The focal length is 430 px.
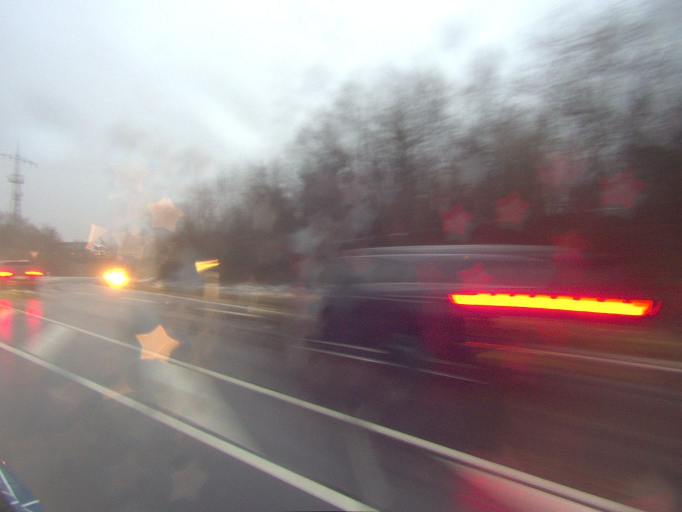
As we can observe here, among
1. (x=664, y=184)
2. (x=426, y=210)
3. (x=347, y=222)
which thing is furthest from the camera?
(x=347, y=222)

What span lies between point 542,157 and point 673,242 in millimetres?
4179

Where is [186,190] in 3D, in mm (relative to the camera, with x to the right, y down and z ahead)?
(-11780, -4836, 32182)

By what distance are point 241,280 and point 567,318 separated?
71.8ft

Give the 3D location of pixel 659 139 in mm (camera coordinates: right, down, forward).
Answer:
(9512, -3400, 12907)

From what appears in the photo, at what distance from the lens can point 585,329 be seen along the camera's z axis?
3.76m

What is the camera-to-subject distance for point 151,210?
40.2m

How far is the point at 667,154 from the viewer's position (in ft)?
41.5

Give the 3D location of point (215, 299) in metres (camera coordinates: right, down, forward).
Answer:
(-5.29, 1.77, 17.79)

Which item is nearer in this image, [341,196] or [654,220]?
[654,220]

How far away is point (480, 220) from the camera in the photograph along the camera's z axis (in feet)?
47.2

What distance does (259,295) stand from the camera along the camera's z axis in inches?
782

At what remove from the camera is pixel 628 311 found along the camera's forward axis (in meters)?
3.66

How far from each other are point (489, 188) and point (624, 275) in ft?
35.9

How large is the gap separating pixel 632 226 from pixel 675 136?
2.86m

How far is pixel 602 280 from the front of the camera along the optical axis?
380 cm

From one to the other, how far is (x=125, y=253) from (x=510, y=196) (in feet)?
136

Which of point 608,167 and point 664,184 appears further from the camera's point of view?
point 664,184

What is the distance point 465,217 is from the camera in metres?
15.2

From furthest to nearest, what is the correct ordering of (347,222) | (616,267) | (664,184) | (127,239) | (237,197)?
(127,239)
(237,197)
(347,222)
(664,184)
(616,267)

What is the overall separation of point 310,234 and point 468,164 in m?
8.97

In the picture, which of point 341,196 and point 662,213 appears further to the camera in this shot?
point 341,196

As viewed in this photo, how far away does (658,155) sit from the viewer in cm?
1266
